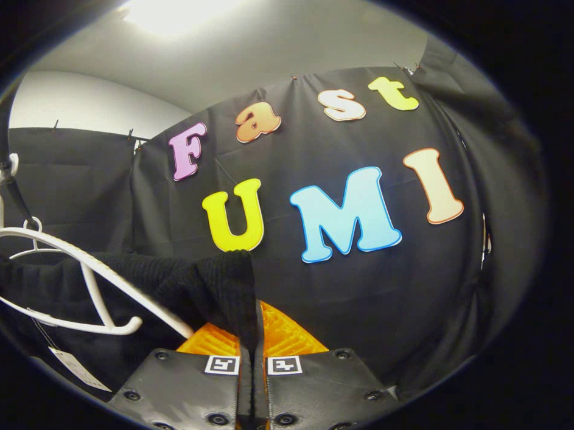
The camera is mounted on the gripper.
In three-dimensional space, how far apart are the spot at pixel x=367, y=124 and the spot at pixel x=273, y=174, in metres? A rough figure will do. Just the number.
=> 0.44
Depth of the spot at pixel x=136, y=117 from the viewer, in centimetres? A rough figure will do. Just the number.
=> 190
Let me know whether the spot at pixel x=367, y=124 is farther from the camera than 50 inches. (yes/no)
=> No
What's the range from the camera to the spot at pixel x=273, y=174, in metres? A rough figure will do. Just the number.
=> 0.71
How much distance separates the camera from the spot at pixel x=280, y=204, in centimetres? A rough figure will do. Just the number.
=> 68
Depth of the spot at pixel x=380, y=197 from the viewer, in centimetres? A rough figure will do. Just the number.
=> 56
